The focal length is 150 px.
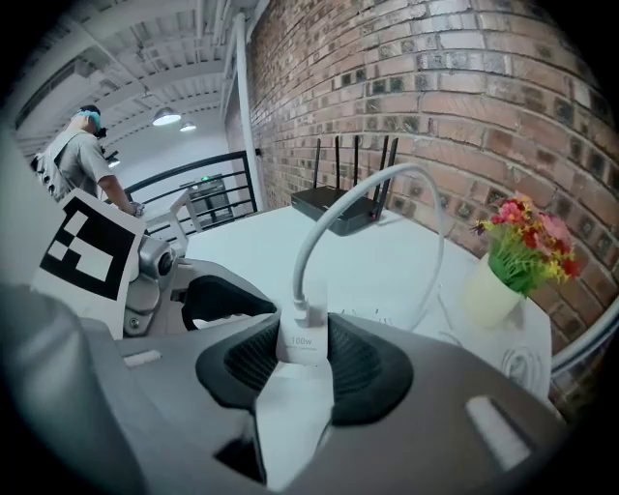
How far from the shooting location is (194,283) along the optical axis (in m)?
0.109

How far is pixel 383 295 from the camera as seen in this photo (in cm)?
20.2

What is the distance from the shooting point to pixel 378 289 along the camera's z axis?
210 mm

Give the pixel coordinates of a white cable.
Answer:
(302, 266)

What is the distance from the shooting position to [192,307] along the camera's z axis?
11.4 cm

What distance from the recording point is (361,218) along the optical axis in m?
0.330

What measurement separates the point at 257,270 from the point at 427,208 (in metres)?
0.446

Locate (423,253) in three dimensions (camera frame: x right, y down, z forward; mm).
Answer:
(242, 19, 267)

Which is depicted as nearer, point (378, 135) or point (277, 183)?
point (378, 135)

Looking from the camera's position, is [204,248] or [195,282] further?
[204,248]

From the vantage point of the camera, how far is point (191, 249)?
31.4 centimetres

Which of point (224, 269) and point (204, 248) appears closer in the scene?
point (224, 269)

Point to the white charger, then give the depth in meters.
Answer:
(302, 341), 0.095 meters

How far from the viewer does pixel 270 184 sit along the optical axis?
142.0cm

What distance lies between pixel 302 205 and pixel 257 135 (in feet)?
4.806

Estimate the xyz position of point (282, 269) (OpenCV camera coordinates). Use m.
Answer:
(-0.049, 0.044, 0.257)

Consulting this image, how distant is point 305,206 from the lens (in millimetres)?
406

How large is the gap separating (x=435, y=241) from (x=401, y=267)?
16.2 centimetres

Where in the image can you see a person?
[82,156]

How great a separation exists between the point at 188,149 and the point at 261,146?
4127mm
